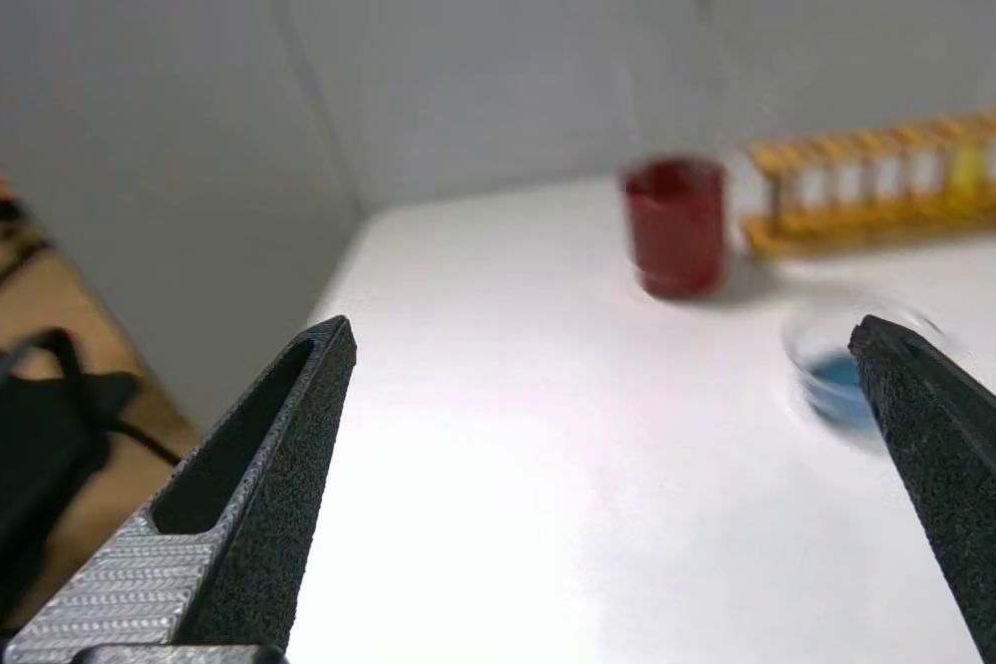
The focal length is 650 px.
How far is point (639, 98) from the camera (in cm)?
66.3
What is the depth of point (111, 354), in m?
1.924
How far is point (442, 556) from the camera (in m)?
0.361
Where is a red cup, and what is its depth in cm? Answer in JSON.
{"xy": [693, 225], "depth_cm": 46.2}
